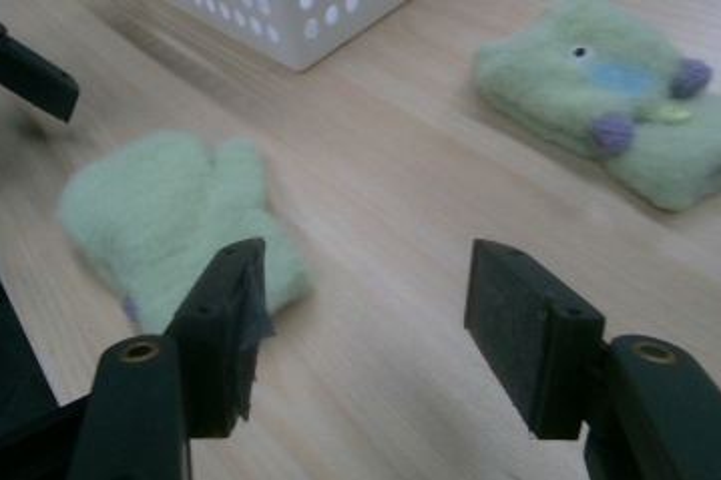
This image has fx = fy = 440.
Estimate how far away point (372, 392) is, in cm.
14.1
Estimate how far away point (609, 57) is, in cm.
18.2
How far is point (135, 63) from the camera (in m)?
0.275
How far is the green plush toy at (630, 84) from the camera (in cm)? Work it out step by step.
Real size ≈ 5.9 cm
Opposite edges: (588, 155), (661, 34)
Size in pixels = √((661 - 588)² + (155 - 34)²) = 141 px
Depth = focal length · real size / size in pixels = 440 · 5.9 / 141 = 18.4 cm
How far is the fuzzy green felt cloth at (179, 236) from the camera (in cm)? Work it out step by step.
Real size ≈ 6.9 cm
Opposite edges: (100, 270), (266, 200)
Size in pixels = √((266 - 100)² + (270 - 200)²) = 180 px
Depth = focal length · real size / size in pixels = 440 · 6.9 / 180 = 16.9 cm
